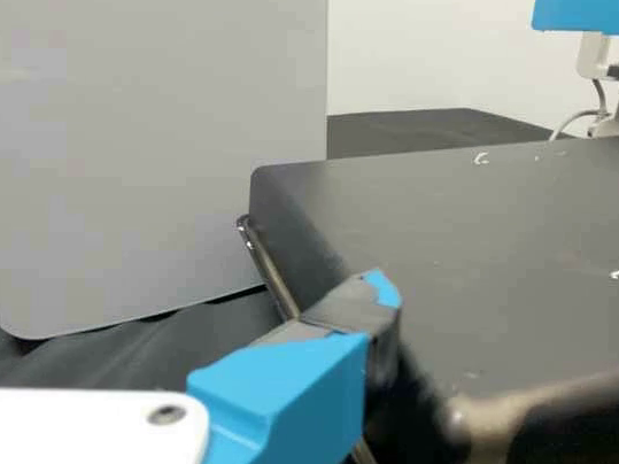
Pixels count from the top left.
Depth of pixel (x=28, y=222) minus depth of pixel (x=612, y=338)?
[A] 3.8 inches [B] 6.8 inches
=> [B]
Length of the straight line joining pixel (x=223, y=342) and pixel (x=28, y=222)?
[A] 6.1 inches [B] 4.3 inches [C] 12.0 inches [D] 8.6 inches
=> [A]
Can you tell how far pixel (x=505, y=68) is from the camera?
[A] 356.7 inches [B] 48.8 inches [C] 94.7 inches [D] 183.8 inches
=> [B]
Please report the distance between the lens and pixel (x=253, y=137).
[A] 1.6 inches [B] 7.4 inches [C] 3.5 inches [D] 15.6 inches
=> [D]
